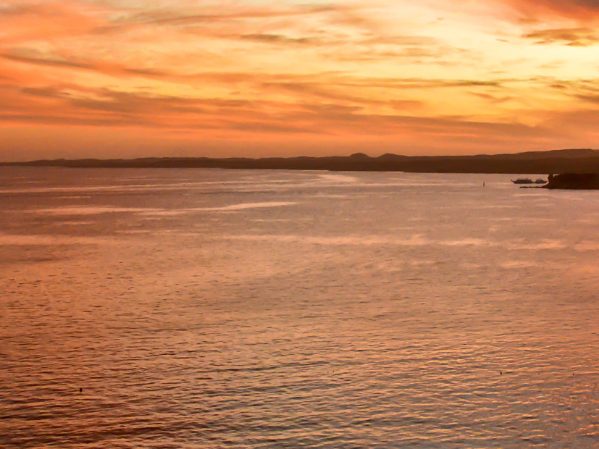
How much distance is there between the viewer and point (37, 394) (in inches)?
907

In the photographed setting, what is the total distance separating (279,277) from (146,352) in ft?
62.7

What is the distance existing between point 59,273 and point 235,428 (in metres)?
34.3

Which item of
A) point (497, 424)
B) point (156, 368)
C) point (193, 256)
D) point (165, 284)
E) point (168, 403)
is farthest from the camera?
point (193, 256)

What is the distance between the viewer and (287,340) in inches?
1141

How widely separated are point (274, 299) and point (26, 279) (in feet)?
51.3

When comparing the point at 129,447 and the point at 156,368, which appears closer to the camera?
the point at 129,447

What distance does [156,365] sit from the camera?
1031 inches

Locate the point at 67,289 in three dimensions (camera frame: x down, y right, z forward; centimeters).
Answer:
(283, -1006, 4439)

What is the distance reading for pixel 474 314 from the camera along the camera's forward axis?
32935 millimetres

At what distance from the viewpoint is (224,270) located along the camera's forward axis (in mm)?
51004

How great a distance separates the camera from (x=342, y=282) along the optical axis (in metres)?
43.9

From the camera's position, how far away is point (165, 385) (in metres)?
23.4

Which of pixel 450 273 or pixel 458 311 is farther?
pixel 450 273

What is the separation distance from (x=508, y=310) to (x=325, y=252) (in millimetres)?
27812

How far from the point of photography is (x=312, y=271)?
49528mm

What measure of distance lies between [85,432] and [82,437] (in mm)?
323

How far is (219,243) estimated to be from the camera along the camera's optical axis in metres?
70.2

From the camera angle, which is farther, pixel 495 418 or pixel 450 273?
pixel 450 273

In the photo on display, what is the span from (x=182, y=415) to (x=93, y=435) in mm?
1883

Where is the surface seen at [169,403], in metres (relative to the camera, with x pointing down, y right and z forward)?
(3.86, -2.73, 21.49)

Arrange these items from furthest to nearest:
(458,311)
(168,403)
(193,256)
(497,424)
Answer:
(193,256), (458,311), (168,403), (497,424)

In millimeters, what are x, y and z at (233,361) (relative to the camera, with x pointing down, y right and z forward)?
(3616, -1682, 26019)
